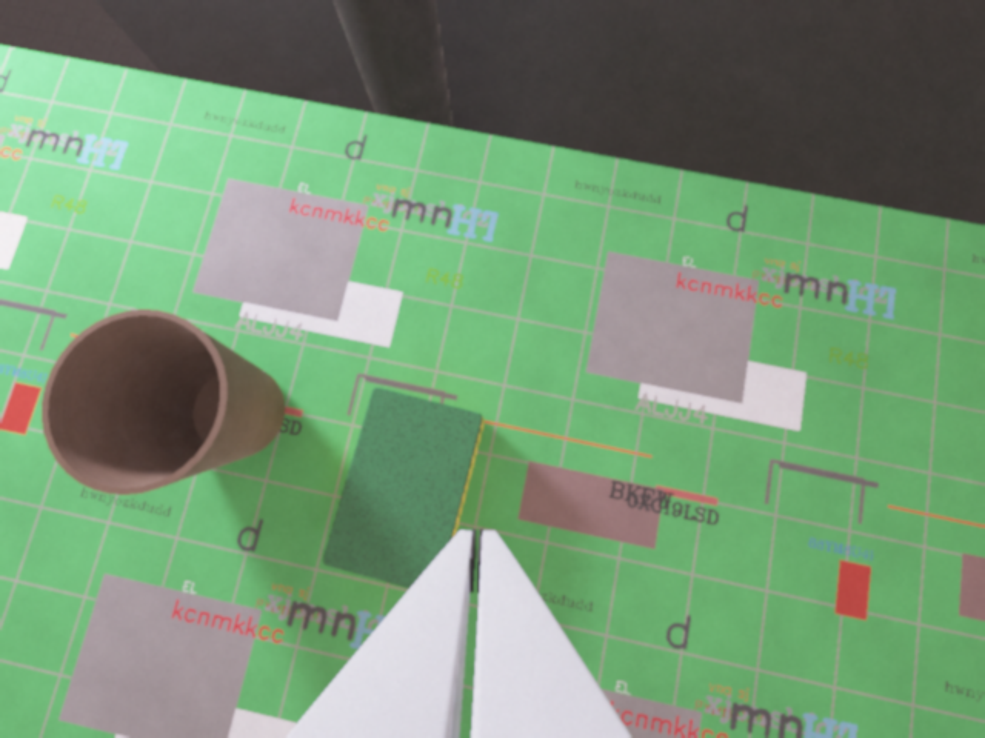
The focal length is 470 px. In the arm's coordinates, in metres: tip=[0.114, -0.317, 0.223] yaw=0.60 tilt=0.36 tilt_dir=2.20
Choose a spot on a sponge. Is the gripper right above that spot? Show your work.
Sponge: at (404, 488)
Where the gripper would land: (488, 488)
Error right in the image ≈ -0.044 m
Error up in the image ≈ 0.003 m
Image right, in the arm's axes = (cos(yaw), sin(yaw)) = (cos(0.60), sin(0.60)) = (0.825, 0.565)
Image up, in the arm's axes = (-sin(yaw), cos(yaw)) = (-0.565, 0.825)
Move = error right * image right + error up * image up = -0.044 * (0.825, 0.565) + 0.003 * (-0.565, 0.825) = (-0.038, -0.022) m
Target = tip + move = (0.114, -0.317) + (-0.038, -0.022) = (0.076, -0.339) m
Length of the move = sqrt((-0.038)^2 + (-0.022)^2) = 0.044 m
Lined up (within 0.02 m)? 0.044 >= 0.02, so no
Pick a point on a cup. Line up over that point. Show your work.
Cup: at (154, 403)
Where the gripper would land: (488, 488)
Error right in the image ≈ -0.188 m
Error up in the image ≈ 0.047 m
Image right, in the arm's axes = (cos(yaw), sin(yaw)) = (cos(0.60), sin(0.60)) = (0.825, 0.565)
Image up, in the arm's axes = (-sin(yaw), cos(yaw)) = (-0.565, 0.825)
Move = error right * image right + error up * image up = -0.188 * (0.825, 0.565) + 0.047 * (-0.565, 0.825) = (-0.182, -0.067) m
Target = tip + move = (0.114, -0.317) + (-0.182, -0.067) = (-0.068, -0.384) m
Length of the move = sqrt((-0.182)^2 + (-0.067)^2) = 0.194 m
Lined up to begin with (within 0.02 m)? 0.194 >= 0.02, so no
